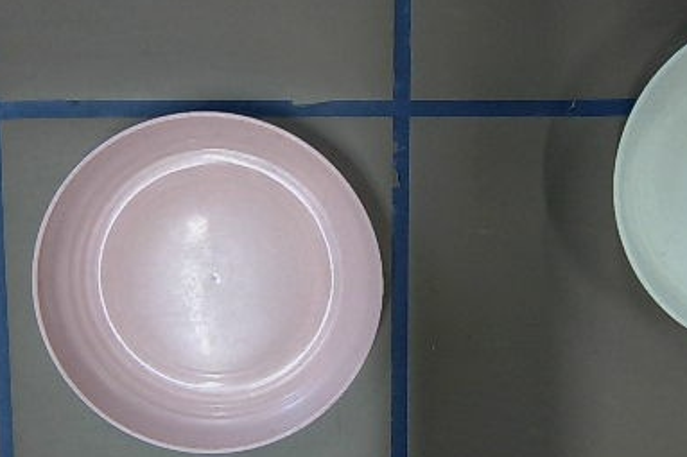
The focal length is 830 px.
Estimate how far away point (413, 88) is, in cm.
49.0
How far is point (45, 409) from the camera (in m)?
0.509
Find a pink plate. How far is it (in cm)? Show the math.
Location: (210, 280)
Opposite edges: (33, 282), (381, 282)
Size in the image = 381 − 33 = 348 px
True size ≈ 20.3 cm
Distance = focal length × true size ÷ size in the image = 830 × 20.3 ÷ 348 = 48.4 cm
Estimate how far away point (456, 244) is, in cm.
50.2
